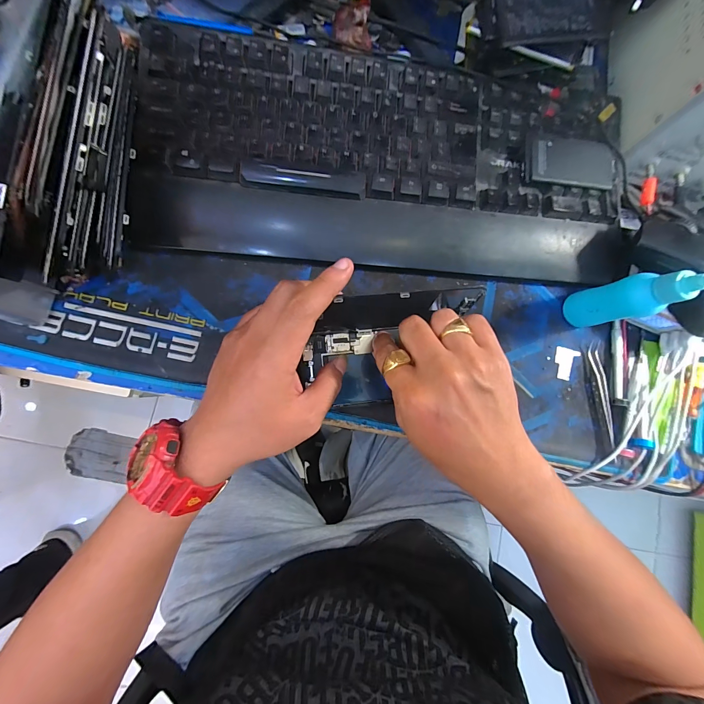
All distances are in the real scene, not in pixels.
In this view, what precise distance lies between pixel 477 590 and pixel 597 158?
1.514ft

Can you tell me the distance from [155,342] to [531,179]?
36.2 cm

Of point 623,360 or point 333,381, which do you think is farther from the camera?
point 623,360

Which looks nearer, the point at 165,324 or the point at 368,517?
the point at 165,324

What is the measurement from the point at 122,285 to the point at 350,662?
376 mm

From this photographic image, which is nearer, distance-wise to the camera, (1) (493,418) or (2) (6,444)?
(1) (493,418)

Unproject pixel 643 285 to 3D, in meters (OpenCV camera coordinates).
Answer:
(0.227, -0.052, 0.247)

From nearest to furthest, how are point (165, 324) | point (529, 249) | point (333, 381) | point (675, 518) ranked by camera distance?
1. point (333, 381)
2. point (165, 324)
3. point (529, 249)
4. point (675, 518)

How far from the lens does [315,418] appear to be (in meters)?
0.227

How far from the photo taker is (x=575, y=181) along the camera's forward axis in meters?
0.285

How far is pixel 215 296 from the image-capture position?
0.277 meters

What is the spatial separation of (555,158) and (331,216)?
0.211 m

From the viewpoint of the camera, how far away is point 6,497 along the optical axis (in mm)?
1073

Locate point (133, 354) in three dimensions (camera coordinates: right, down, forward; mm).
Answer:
(-183, 2, 266)

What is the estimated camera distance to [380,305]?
0.285 metres

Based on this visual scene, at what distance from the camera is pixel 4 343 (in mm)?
258

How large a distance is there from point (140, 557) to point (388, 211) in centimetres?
32.9

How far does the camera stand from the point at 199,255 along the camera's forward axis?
0.276 metres

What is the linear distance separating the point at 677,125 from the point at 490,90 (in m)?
0.160

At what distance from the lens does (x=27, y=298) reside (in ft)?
0.764

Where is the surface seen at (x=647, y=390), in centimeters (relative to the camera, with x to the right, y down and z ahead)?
(28.8, 3.8, 30.8)

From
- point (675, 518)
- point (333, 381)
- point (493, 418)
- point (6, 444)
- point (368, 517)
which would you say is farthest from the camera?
point (675, 518)

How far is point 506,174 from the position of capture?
0.960 ft
